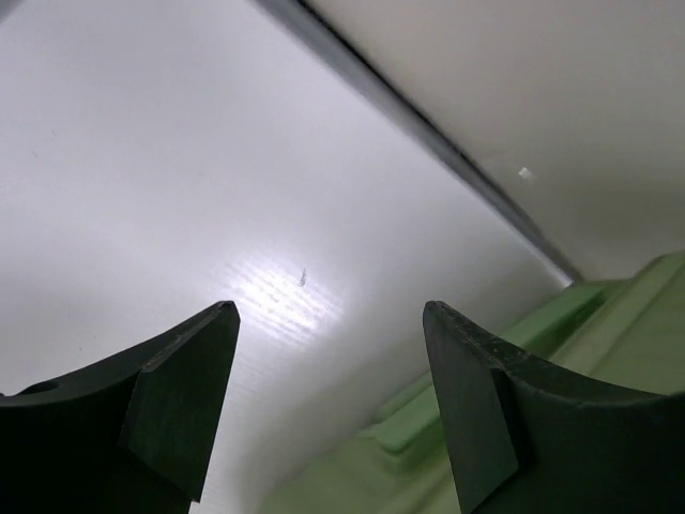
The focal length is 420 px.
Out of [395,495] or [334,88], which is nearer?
[395,495]

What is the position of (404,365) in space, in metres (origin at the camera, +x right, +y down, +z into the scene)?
(0.047, 0.083, 0.340)

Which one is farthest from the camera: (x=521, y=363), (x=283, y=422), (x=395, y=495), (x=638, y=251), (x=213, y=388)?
(x=638, y=251)

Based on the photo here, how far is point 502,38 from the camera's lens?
253 mm

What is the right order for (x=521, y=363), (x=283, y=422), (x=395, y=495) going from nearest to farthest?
(x=521, y=363) → (x=395, y=495) → (x=283, y=422)

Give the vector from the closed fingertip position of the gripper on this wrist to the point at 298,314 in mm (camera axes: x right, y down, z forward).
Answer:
(-28, 20, 150)

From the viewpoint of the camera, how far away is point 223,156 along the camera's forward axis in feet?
0.934

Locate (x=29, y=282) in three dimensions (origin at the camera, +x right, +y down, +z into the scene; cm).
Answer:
(-17.5, 1.1, 22.9)

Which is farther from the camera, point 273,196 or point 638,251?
point 638,251

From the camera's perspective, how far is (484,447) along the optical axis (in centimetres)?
8.7

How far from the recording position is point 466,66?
28.4 centimetres

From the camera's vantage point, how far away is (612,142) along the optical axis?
28.5 cm

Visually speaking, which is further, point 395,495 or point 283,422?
point 283,422

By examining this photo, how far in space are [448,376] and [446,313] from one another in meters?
0.019

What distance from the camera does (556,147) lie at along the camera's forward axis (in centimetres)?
31.1

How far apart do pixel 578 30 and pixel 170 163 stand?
0.833 ft

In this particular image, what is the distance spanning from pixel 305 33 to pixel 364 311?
0.218 meters

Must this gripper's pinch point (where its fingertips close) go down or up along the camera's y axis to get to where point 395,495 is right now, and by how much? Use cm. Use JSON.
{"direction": "down", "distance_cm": 11.0}

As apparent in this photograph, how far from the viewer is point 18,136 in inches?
9.24

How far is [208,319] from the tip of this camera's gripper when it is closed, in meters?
0.044

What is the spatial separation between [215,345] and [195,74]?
22.6 cm

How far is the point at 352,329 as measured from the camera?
0.320m

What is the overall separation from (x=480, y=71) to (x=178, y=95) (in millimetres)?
203

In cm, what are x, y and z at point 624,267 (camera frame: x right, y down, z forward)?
(27.2, 0.4, 40.4)

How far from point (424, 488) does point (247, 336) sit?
142 millimetres

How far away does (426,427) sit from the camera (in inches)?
9.31

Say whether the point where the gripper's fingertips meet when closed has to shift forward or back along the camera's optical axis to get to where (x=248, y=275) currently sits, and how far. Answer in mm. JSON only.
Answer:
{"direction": "forward", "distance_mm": 136}
